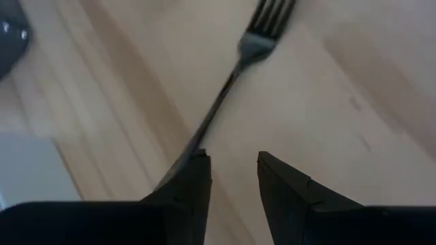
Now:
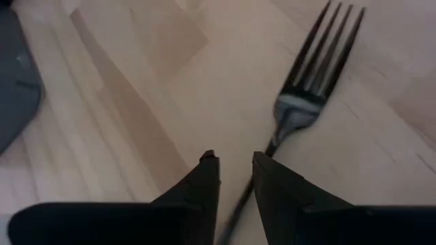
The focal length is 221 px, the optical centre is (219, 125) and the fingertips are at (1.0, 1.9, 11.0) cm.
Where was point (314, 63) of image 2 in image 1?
[270, 10]
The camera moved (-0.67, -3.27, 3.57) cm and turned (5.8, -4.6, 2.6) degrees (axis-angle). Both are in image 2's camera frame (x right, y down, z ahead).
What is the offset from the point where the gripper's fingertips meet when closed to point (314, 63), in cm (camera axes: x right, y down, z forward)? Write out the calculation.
Match in image 1: (270, 10)
Lens distortion: small
Corrected for the turn = (270, 10) rotated by (-5.8, 4.6, -2.6) degrees = (282, 33)
Shift in x = 282 - 314 = -32 px
Pixels from centre = 282 - 219 = 63 px
Depth = (focal length * move right - pixels from centre * move ahead) / shift = (221 * (-0.67) - 63 * 3.57) / (-32) = (-148.07 - 224.91) / (-32) = -372.98 / (-32) = 11.7 cm
Right of the camera = (x - centre x) * depth / focal length = (314 - 219) * 11.7 / 221 = 5.0 cm
Down from the camera = (y - centre y) * depth / focal length = (63 - 125) * 11.7 / 221 = -3.3 cm
Offset = (right, down, depth) - fingertips = (5.0, -3.3, 11.7) - (1.0, 1.9, 11.0) = (4.0, -5.2, 0.7) cm
Is that point where the fingertips would close? no
